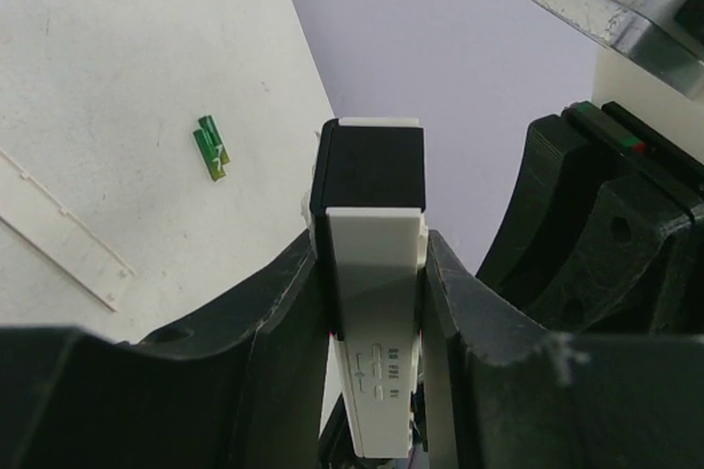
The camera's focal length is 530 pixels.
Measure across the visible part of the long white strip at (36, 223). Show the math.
Actual span ≈ 2.7 cm
Edge pixels: (24, 237), (57, 200)
Span in pixels = √((57 − 24)² + (237 − 200)²) = 50 px
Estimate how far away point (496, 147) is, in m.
0.751
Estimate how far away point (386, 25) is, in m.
0.740
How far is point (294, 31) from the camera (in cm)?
69.7
